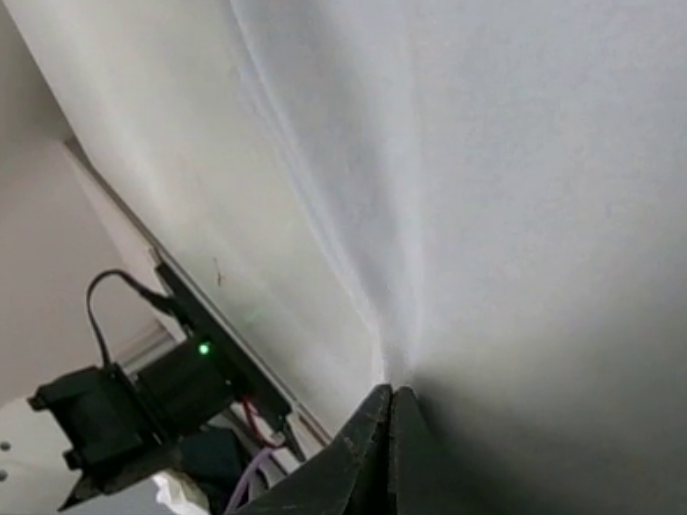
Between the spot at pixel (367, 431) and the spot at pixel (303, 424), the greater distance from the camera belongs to the spot at pixel (303, 424).
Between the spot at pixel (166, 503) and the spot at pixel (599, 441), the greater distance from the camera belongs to the spot at pixel (166, 503).
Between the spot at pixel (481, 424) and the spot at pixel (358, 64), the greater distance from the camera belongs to the spot at pixel (481, 424).
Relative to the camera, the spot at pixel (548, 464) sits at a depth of 13.1cm.
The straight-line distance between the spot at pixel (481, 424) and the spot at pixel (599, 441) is 3.4cm.
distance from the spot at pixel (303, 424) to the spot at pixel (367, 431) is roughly 35.5cm
